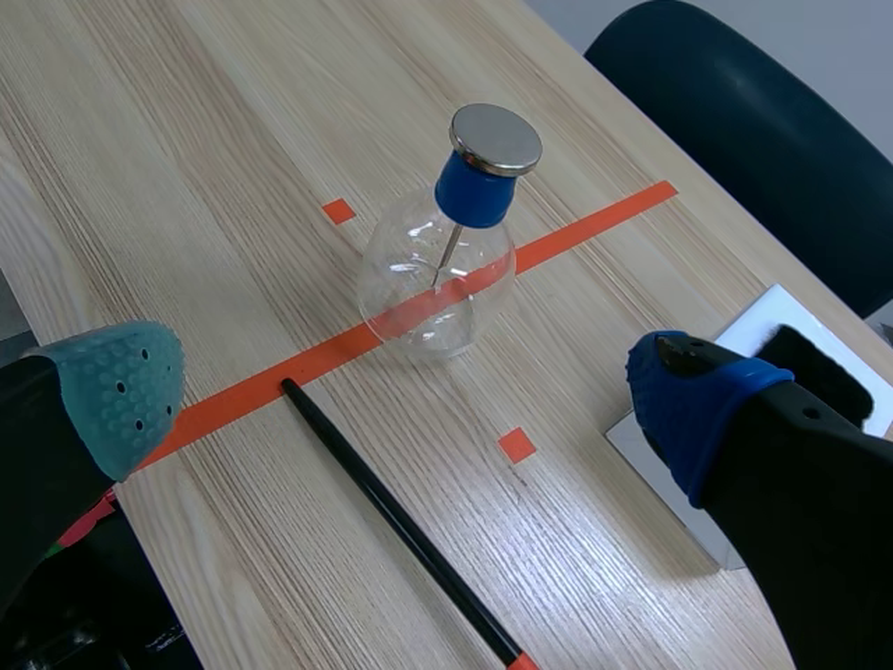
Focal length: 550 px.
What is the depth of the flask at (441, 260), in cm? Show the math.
Real size ≈ 15.4 cm
Edge pixels: (395, 345), (521, 118)
Apparent size = √((521 − 395)² + (345 − 118)²) = 260 px
Depth = focal length × real size / apparent size = 550 × 15.4 / 260 = 32.6 cm
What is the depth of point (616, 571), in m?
0.331
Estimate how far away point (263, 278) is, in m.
0.365
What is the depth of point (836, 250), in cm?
55.9
